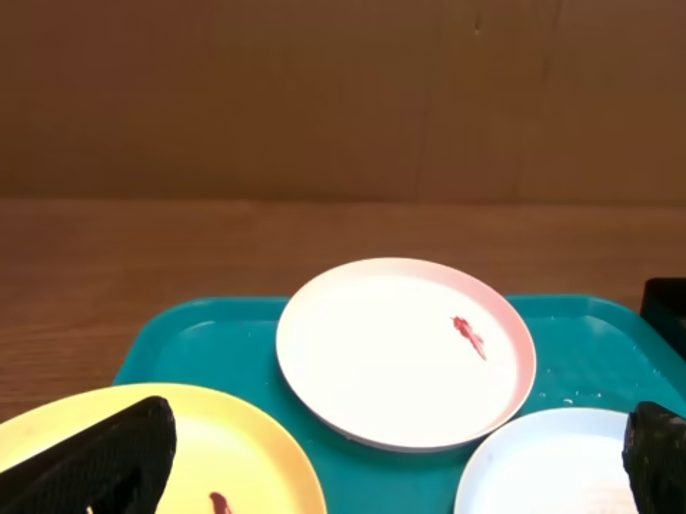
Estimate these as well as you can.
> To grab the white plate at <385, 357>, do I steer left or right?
Going by the photo, left.
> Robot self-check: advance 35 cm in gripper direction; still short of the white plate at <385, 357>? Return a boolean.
False
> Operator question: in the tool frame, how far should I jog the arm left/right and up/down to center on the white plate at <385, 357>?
Move 1.2 cm left and 14.5 cm down.
